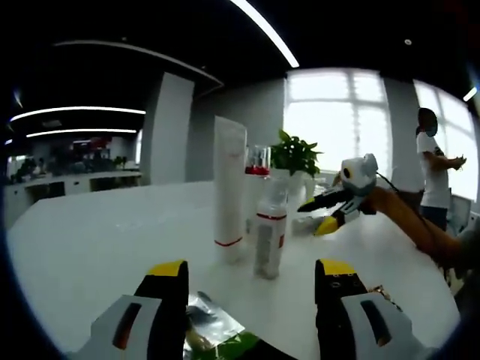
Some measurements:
[request] Which object, the slim white bottle or the green plant at (294, 155), has more distance to the camera?
[reply] the green plant
[request] check: width of the slim white bottle < 0.06 metres? Answer yes or no.
[reply] yes
[request] How far away from the viewer does the tall white tube sit?
[reply] 0.185 metres
